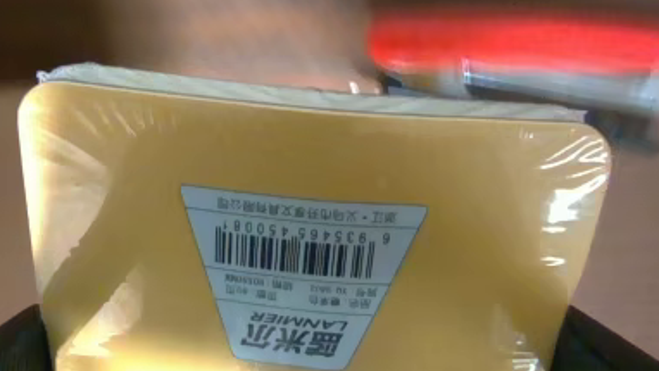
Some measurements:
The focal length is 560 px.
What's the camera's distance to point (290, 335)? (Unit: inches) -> About 3 inches
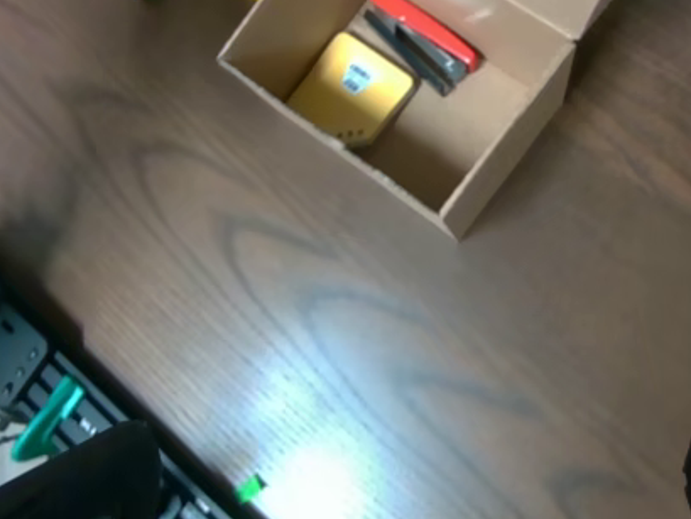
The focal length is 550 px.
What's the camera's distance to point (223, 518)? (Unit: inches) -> About 17 inches
